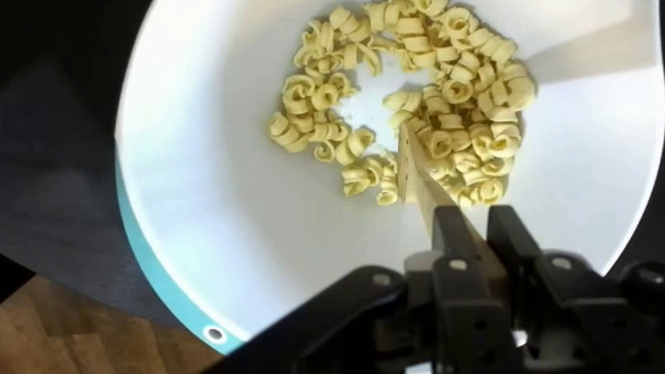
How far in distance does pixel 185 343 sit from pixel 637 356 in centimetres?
175.4

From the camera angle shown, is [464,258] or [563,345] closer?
[563,345]

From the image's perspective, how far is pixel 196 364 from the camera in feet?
5.687

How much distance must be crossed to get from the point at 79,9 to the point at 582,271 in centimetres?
45.5

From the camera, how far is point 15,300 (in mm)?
1731

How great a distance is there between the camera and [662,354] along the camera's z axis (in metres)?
0.085

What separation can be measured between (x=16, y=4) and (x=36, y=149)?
0.409 feet

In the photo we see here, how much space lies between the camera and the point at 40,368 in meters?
1.827

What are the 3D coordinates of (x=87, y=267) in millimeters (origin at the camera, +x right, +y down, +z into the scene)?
(-240, 80, 562)

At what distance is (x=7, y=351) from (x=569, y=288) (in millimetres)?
2072

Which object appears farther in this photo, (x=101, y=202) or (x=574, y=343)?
(x=101, y=202)

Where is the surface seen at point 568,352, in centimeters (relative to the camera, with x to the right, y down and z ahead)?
(4.5, 3.2, 10.0)

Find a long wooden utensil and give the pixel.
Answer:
(423, 179)

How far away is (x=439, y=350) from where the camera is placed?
10.3 cm

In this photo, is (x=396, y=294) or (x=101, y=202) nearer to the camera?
(x=396, y=294)

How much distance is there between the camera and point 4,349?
1.815m

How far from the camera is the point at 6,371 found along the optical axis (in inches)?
72.93

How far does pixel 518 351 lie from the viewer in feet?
0.290
